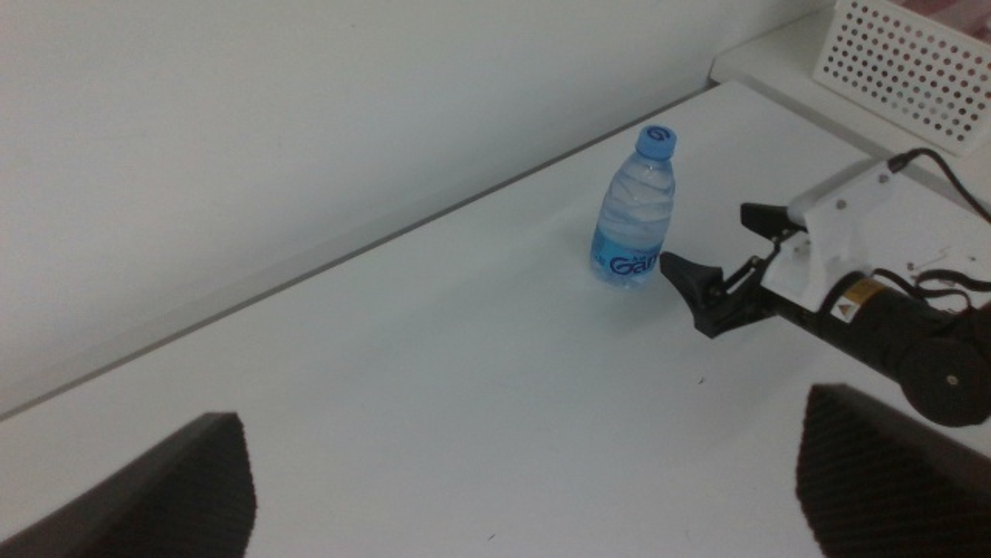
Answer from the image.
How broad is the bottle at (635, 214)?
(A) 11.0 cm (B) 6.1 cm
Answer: B
